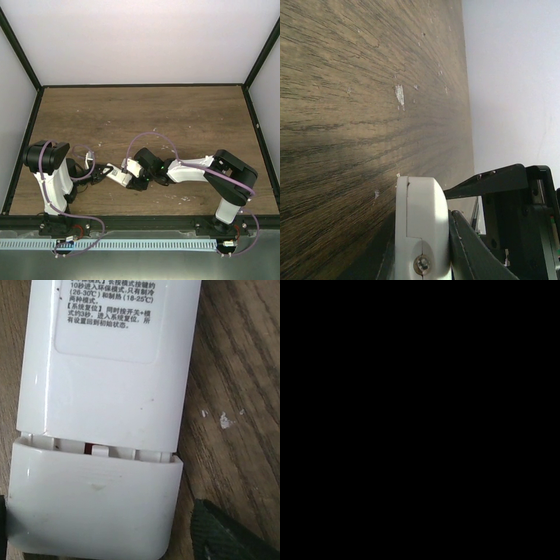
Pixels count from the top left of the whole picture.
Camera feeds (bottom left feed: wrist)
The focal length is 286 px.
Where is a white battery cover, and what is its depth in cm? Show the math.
Location: (92, 503)
Endpoints: (8, 492), (174, 513)
Apparent span = sqrt((174 - 8)**2 + (513 - 492)**2) = 167 px
True span ~ 5.5 cm
Depth = focal length * true span / apparent span = 286 * 5.5 / 167 = 9.4 cm
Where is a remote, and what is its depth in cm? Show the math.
Location: (115, 349)
Endpoints: (20, 385), (183, 403)
Apparent span = sqrt((183 - 20)**2 + (403 - 385)**2) = 164 px
True span ~ 5.3 cm
Depth = focal length * true span / apparent span = 286 * 5.3 / 164 = 9.2 cm
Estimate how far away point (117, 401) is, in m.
0.09
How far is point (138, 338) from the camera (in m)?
0.09
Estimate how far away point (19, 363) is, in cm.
12.3
